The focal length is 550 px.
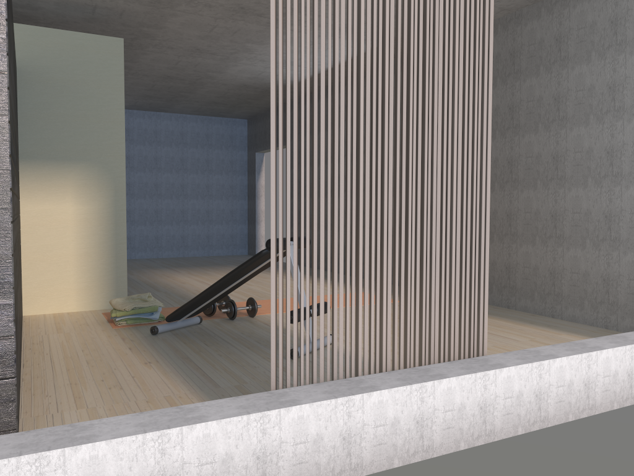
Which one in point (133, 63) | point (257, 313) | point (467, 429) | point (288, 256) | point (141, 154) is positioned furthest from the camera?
point (141, 154)

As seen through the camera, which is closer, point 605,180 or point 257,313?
point 605,180

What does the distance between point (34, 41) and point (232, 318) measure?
2.94 meters

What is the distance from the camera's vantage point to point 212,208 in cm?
1097

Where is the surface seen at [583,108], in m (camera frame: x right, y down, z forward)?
(2.17, -1.06, 4.47)

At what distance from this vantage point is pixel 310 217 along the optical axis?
28.9 ft

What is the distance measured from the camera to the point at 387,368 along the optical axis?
91.5 inches

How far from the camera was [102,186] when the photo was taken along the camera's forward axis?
5067 millimetres

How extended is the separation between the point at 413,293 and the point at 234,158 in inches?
362

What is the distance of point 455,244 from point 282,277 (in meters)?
0.87

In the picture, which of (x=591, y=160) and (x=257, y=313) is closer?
(x=591, y=160)

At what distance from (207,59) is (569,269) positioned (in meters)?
4.75

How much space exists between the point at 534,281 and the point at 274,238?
11.8 ft

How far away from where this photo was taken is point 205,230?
10916mm

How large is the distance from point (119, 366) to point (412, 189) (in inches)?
81.8

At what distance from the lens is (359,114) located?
2.21m

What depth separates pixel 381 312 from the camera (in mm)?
2318

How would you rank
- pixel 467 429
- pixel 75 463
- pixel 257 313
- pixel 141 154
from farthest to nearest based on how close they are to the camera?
pixel 141 154 > pixel 257 313 > pixel 467 429 > pixel 75 463

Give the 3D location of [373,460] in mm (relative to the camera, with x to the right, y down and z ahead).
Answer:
(212, 833, 2054)

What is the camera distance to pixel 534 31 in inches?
192

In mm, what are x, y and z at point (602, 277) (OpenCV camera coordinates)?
(2266, 312, 4354)

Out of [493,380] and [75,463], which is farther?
[493,380]

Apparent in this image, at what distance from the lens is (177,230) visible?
35.0 feet
